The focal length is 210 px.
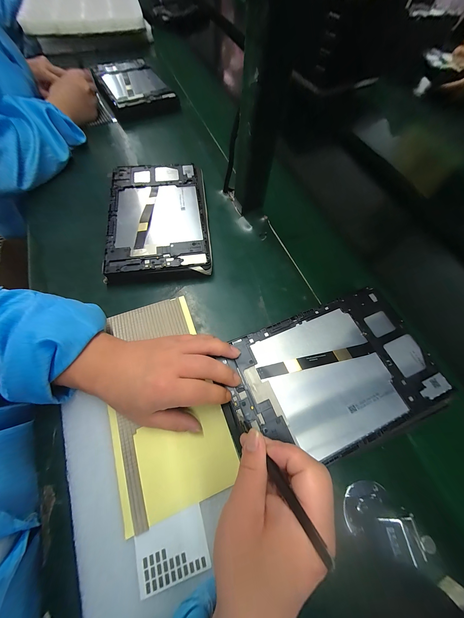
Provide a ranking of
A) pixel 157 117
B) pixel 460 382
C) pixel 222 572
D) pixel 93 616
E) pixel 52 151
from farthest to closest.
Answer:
pixel 460 382 > pixel 157 117 > pixel 52 151 > pixel 93 616 > pixel 222 572

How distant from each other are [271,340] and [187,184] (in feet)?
1.04

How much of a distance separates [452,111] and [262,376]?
3.374 ft

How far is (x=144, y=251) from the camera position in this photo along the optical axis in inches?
12.18

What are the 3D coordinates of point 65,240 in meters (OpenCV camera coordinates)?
(-0.337, -0.139, 0.423)

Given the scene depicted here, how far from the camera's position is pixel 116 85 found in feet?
1.83

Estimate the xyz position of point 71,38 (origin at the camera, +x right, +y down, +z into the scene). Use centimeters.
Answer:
(-42.1, -70.9, 54.8)

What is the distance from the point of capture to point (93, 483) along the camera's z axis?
213mm

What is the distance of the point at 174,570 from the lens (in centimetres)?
18.8

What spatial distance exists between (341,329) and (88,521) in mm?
334

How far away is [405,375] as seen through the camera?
0.794 ft

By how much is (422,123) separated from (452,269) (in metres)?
0.51

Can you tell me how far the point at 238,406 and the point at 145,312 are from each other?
7.06 inches

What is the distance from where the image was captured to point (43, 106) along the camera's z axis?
356 millimetres

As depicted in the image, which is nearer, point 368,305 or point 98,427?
point 98,427

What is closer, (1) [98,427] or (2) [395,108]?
(1) [98,427]

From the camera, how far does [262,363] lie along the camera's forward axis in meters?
0.25

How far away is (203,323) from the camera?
29.7 cm

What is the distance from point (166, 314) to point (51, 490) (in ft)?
0.72

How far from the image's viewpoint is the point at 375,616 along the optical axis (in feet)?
0.63

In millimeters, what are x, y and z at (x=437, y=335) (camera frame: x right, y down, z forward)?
(766, 98, 782)

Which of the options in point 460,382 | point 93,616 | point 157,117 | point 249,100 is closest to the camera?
point 93,616
